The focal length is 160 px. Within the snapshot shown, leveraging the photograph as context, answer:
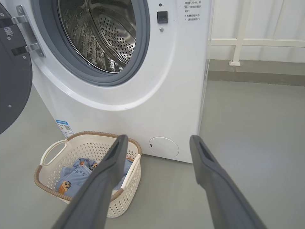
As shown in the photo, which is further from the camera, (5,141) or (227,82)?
(227,82)

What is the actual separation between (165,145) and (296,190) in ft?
1.33

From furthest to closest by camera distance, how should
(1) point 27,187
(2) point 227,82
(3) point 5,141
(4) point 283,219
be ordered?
(2) point 227,82
(3) point 5,141
(1) point 27,187
(4) point 283,219

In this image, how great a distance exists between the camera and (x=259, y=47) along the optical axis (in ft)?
3.50

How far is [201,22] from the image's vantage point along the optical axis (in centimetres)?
27.9

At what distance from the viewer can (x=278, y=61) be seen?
3.511 ft

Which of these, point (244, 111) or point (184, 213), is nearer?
point (184, 213)

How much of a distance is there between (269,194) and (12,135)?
1.13 m

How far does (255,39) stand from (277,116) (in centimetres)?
51.8

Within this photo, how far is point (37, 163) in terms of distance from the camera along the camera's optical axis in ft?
2.05

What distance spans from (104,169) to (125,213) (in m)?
0.46

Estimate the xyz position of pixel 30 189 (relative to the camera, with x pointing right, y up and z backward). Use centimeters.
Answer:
(-42.6, -26.2, -53.5)

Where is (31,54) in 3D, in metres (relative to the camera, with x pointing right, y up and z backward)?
(-0.360, 0.178, -0.457)

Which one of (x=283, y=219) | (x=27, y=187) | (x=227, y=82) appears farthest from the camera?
(x=227, y=82)

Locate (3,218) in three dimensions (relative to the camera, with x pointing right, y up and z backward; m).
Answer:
(-0.463, -0.323, -0.461)

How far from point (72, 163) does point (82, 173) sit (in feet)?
0.28

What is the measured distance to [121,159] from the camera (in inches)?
3.26

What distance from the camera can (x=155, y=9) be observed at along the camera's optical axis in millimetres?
305

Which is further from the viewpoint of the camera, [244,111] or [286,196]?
[244,111]

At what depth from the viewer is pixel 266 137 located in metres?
0.62

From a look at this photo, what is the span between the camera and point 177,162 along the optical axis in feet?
1.85

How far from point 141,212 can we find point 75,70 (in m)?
0.46

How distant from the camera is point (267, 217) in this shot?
39.8cm
